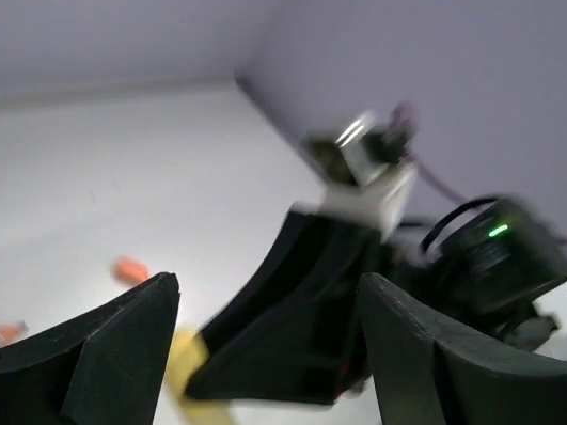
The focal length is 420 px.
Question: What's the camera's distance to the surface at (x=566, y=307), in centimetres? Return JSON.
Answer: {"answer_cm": 31.7}

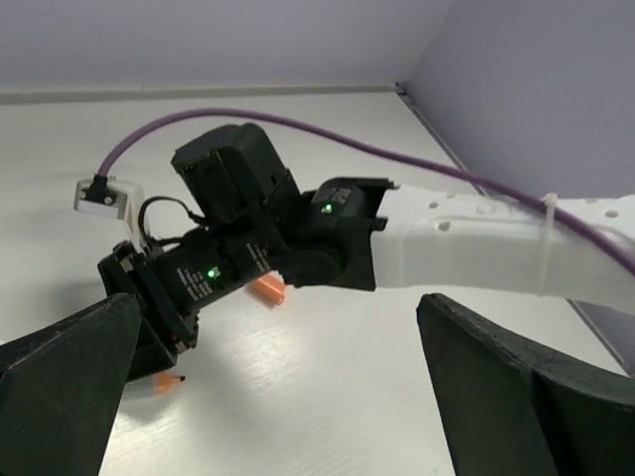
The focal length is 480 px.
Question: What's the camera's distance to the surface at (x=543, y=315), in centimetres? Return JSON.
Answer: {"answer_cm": 71.1}

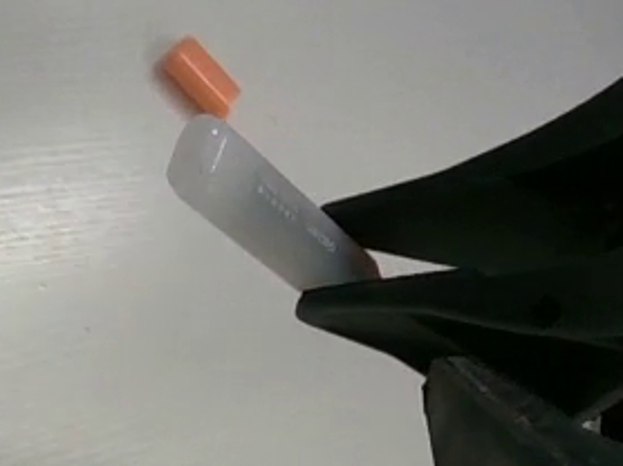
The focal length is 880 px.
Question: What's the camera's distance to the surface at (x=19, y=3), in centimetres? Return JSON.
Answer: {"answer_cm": 41.2}

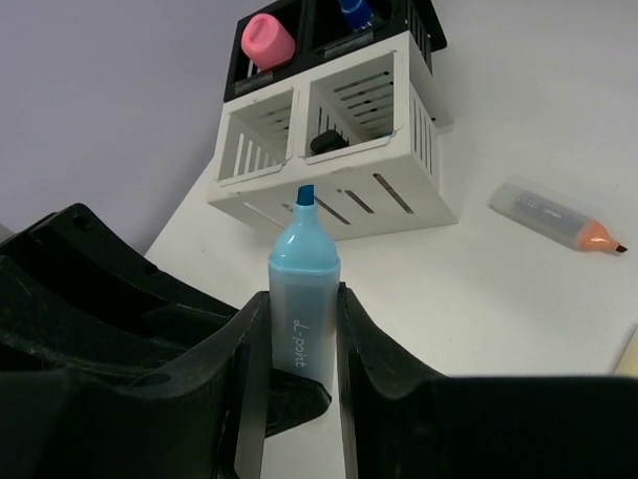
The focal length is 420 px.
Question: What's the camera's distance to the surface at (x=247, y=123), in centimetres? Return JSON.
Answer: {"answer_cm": 40.3}

